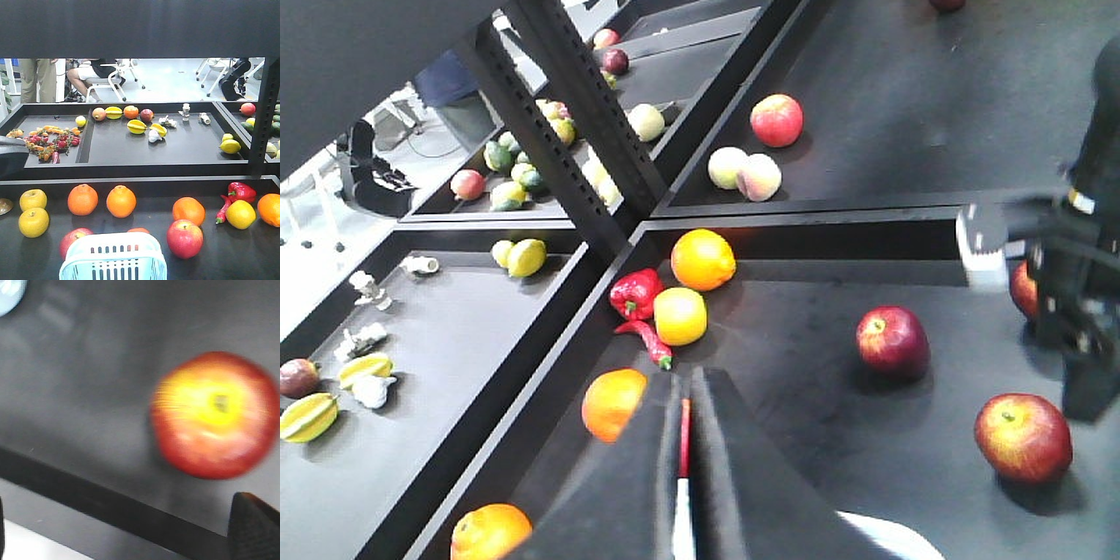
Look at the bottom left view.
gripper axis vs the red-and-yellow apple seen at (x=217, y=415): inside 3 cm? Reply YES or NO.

NO

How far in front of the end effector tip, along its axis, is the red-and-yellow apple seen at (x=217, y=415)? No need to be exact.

8 cm

